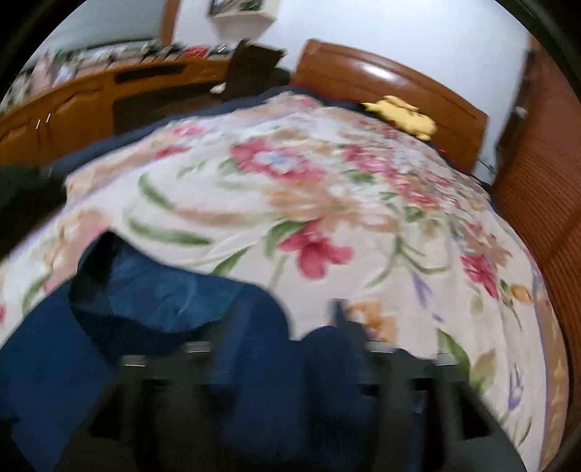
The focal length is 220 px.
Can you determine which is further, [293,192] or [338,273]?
[293,192]

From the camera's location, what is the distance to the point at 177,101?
100.9cm

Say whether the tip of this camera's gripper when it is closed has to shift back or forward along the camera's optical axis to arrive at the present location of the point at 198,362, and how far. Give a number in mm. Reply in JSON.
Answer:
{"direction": "back", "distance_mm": 65}

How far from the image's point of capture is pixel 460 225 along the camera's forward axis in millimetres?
488

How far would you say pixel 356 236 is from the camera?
344 mm

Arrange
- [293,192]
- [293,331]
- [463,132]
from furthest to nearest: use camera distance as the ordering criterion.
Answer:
[463,132], [293,192], [293,331]

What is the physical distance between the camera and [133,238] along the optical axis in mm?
241

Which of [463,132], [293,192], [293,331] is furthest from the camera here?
[463,132]

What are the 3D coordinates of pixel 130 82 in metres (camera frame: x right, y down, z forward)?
(-0.746, -0.776, 0.660)

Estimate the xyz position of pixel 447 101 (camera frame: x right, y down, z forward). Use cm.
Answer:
(104.5, -93.8, 95.5)

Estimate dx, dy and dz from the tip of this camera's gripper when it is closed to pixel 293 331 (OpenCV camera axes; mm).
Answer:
(5, 46, 76)

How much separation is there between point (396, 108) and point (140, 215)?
138.9 centimetres

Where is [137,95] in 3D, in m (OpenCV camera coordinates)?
(-0.747, -0.751, 0.749)

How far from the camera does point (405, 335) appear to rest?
0.727 feet

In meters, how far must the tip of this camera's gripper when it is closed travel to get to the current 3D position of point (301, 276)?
0.134

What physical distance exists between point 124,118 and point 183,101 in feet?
1.338

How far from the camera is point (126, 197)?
11.65 inches

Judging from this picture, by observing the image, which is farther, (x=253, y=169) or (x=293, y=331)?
(x=253, y=169)

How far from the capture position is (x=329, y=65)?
1.143m

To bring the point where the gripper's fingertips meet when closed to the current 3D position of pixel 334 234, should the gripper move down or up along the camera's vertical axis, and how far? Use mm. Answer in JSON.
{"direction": "up", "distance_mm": 53}

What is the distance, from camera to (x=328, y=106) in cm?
119.0

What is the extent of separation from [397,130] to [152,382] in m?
1.389

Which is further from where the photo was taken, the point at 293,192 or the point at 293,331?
the point at 293,192

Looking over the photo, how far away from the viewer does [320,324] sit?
22.0cm

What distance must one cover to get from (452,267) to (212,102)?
1493 mm

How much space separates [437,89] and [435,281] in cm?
146.1

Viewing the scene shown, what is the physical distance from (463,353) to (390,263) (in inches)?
6.95
